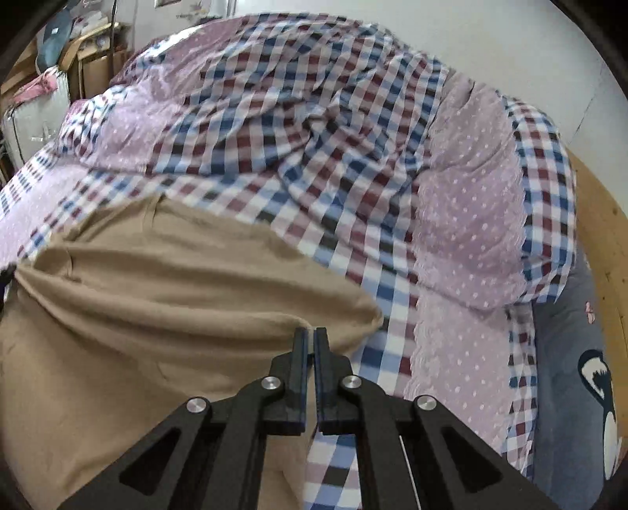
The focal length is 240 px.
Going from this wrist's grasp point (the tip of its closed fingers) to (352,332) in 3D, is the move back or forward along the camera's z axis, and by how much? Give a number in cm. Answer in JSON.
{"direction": "forward", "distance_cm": 12.7}

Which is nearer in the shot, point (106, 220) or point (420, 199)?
point (106, 220)

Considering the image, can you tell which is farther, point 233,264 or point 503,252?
point 503,252

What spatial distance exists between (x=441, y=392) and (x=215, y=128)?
0.559 m

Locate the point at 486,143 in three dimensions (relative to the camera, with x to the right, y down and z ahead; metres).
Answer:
(0.367, -0.269, 0.347)

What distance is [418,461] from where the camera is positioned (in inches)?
1.87

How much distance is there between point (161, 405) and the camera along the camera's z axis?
0.564ft

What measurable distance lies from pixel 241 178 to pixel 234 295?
8.96 inches

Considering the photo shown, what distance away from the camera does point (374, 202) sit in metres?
0.381

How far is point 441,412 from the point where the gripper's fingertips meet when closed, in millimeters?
83

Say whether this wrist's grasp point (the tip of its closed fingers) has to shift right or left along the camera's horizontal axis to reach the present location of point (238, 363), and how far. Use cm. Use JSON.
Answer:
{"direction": "left", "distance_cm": 6.8}

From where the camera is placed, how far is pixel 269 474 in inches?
6.65

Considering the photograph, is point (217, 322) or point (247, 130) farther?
point (247, 130)

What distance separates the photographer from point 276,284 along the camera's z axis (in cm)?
27.1

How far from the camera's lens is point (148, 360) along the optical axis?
0.605 ft

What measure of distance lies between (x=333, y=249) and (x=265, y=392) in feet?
0.951

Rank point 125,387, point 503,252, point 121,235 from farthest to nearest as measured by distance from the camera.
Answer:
point 503,252 > point 121,235 > point 125,387

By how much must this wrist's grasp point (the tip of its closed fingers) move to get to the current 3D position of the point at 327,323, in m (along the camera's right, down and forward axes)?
(0.019, 0.021, 0.142)

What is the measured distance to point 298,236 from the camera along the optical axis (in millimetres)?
345

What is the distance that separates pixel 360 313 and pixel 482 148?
435 mm

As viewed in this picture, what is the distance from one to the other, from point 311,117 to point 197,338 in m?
0.407

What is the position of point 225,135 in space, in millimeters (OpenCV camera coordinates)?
(-151, -247, 365)

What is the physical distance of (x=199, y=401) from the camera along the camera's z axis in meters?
0.064

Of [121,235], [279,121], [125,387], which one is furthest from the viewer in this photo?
[279,121]

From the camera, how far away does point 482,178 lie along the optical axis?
355 millimetres

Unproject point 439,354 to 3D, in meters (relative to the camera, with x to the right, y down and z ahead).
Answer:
(0.179, 0.112, 0.285)

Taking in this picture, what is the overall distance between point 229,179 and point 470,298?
18.28 inches
